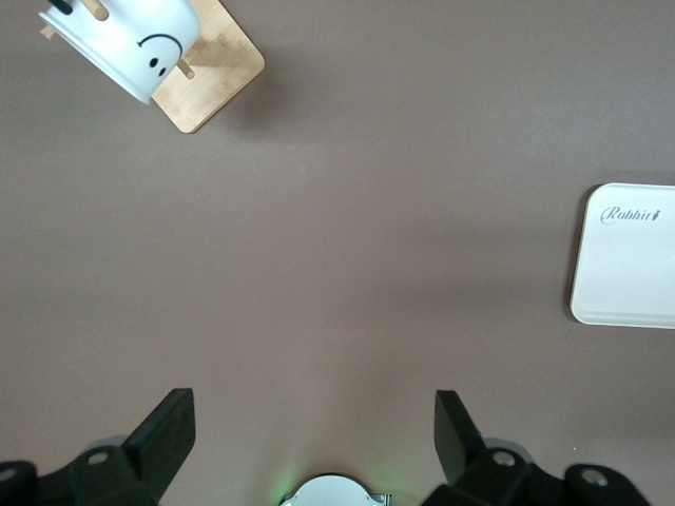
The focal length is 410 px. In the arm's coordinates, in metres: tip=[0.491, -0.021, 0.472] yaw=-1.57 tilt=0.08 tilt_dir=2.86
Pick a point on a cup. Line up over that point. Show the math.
Cup: at (137, 42)
Spot straight below the gripper: (341, 248)
Error right in the image: about -0.154 m
Error up in the image: about 0.209 m
Image right, in the arm's axes = (cos(yaw), sin(yaw)) = (cos(-1.57), sin(-1.57)) = (0.001, -1.000)
Image up, in the arm's axes = (-sin(yaw), cos(yaw)) = (1.000, 0.001)
Move = error right * image right + error up * image up = -0.154 * (0.001, -1.000) + 0.209 * (1.000, 0.001) = (0.209, 0.154) m
Target = tip + move = (0.491, -0.021) + (0.209, 0.154) = (0.700, 0.133) m
Length of the move = sqrt(0.209^2 + 0.154^2) = 0.260 m
Lined up already (within 0.02 m)? 0.260 >= 0.02, so no
